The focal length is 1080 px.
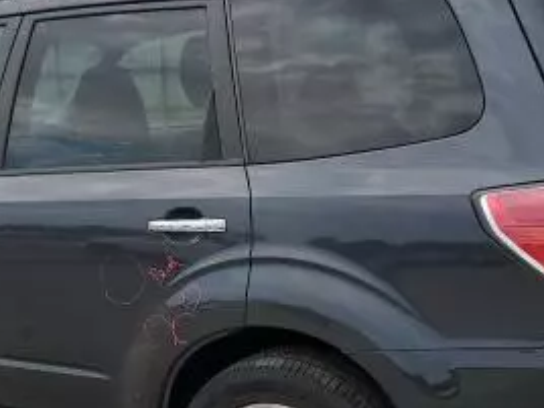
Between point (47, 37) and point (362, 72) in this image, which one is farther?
point (47, 37)

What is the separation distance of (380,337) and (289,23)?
94 cm

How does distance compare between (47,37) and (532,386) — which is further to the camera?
(47,37)

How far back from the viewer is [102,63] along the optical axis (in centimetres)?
341

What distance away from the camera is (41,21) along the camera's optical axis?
3.56 m

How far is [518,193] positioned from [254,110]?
2.67ft

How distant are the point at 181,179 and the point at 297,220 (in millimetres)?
414

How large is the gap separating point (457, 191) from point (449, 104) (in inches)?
10.0

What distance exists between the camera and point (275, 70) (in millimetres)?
3076

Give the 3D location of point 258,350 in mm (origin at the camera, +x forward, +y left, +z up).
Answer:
(3062, 38, -417)

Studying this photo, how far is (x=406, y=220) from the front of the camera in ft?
8.95

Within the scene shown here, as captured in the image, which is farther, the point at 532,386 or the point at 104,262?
the point at 104,262

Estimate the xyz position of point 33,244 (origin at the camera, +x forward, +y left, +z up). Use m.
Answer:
(3.31, 0.74, -0.13)

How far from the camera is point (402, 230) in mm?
2728

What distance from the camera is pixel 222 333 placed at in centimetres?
298

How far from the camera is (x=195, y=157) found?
3140 millimetres

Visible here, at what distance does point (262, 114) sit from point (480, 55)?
2.04ft

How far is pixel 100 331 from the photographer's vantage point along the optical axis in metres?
3.24

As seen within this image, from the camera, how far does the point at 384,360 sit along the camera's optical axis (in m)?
2.74

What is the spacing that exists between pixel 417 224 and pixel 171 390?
948 millimetres

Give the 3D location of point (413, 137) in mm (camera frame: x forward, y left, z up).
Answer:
(2830, -361, 171)
